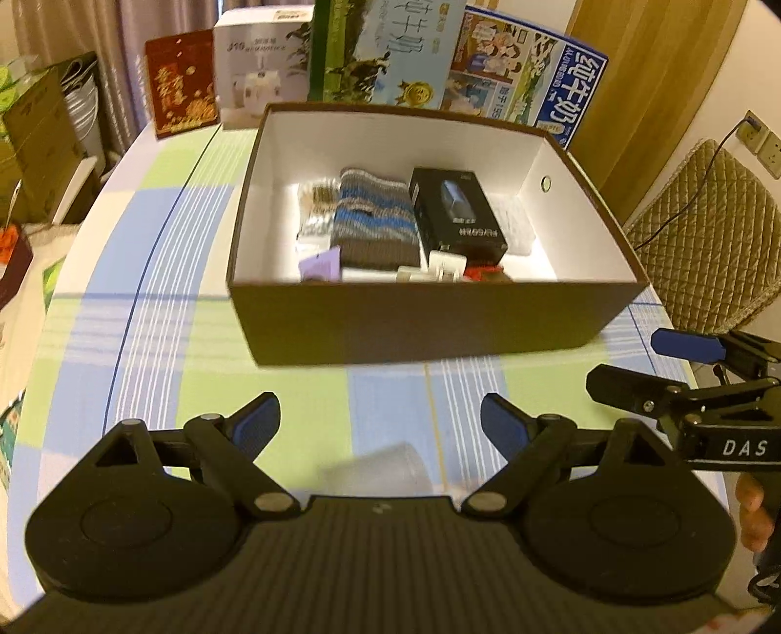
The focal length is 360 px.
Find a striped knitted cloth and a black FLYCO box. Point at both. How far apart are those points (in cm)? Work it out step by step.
Striped knitted cloth: pixel (375, 229), depth ≈ 36.4 cm
Black FLYCO box: pixel (454, 214), depth ≈ 37.0 cm
Difference in the image plane ≈ 8.5 cm
Depth difference = 37.0 - 36.4 = 0.6 cm
Total distance = √(difference in the image plane² + depth difference²) = √(8.5² + 0.6²) = 8.5 cm
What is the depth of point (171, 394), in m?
0.267
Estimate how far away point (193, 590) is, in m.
0.035
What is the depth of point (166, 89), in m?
0.394
